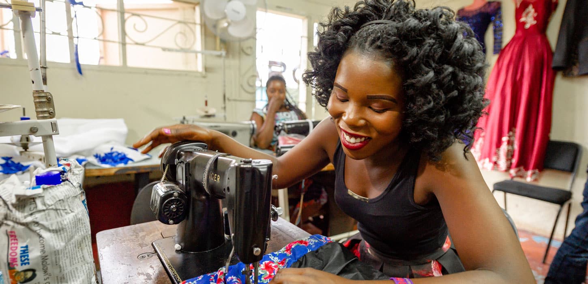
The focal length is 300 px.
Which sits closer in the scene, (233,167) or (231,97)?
(233,167)

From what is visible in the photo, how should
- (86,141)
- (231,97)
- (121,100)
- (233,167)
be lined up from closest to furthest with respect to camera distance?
(233,167) → (86,141) → (121,100) → (231,97)

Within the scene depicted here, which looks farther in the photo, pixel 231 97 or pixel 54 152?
pixel 231 97

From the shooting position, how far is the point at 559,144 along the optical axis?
265 cm

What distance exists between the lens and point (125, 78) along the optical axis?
9.03 ft

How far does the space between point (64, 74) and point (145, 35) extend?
2.56 ft

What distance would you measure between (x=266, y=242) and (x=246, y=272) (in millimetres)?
73

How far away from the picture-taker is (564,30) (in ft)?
8.07

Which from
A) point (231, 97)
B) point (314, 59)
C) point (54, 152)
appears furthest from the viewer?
point (231, 97)

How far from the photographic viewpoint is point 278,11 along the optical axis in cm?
357

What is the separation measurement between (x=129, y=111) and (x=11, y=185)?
2.59 metres

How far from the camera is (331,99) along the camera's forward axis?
80 cm

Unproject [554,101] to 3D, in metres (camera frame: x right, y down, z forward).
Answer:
(2.43, -0.38, 2.77)

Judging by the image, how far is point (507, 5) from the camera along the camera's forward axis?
3006mm

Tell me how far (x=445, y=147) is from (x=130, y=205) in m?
2.53

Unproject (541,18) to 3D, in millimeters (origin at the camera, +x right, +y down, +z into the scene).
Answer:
(2178, -1085, 2615)

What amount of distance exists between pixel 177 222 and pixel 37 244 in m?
0.35

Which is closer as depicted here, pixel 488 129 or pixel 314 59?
pixel 314 59

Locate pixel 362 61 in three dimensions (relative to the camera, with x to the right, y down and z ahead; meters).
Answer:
(0.16, -0.19, 0.71)

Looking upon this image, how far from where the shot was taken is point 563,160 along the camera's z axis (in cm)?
262

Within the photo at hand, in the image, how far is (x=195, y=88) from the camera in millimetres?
3164

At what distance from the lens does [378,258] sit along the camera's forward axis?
3.22 feet

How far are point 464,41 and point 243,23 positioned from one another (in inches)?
104
